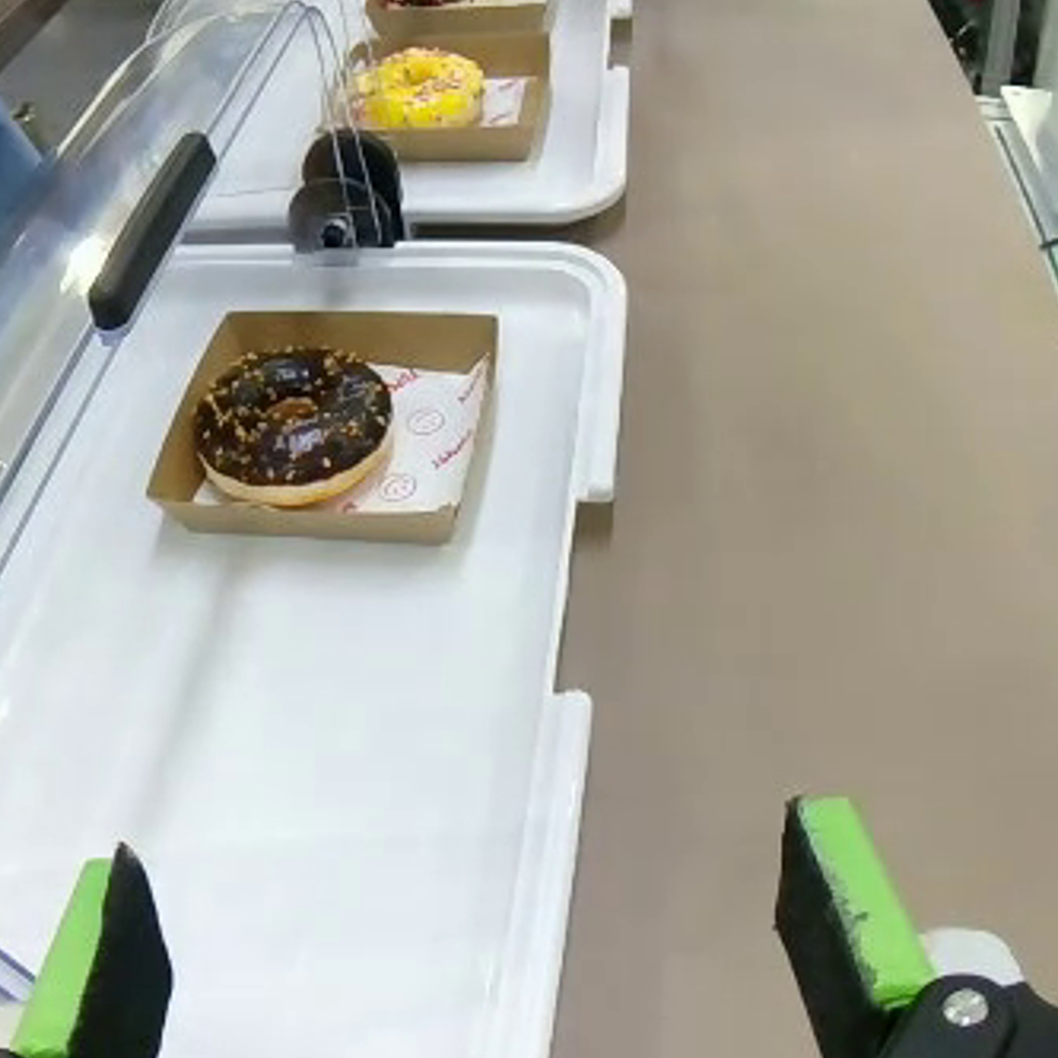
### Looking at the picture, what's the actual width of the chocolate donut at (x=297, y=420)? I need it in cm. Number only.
9.0

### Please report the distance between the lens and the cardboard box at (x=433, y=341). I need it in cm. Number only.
56.4

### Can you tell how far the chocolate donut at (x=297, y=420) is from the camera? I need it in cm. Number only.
52.5

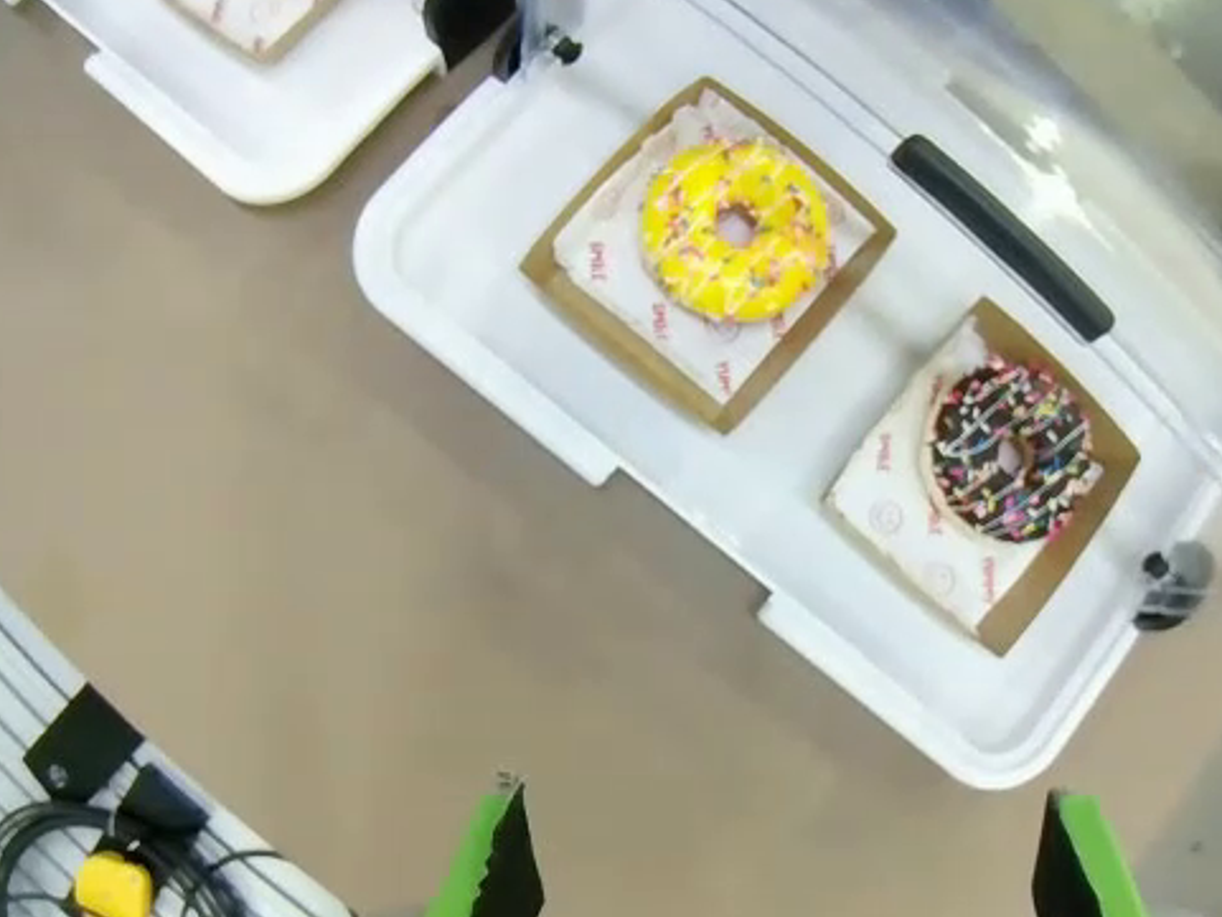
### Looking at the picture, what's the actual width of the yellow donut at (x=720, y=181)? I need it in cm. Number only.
9.0

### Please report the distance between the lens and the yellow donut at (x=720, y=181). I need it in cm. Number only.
42.4

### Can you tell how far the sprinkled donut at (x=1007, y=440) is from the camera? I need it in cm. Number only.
46.3

